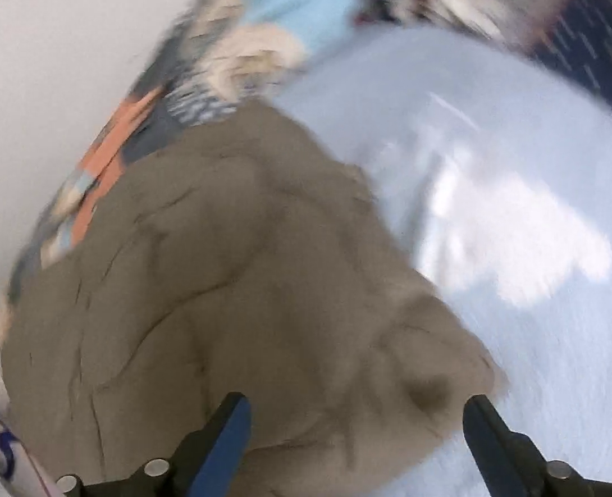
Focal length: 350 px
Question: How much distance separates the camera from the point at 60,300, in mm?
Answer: About 249 mm.

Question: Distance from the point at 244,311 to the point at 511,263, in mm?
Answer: About 154 mm.

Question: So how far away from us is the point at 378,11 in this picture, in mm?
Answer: About 490 mm.

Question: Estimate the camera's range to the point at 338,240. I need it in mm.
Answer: About 164 mm.

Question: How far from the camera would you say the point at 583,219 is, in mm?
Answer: About 169 mm.

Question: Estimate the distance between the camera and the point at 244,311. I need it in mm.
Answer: About 169 mm.

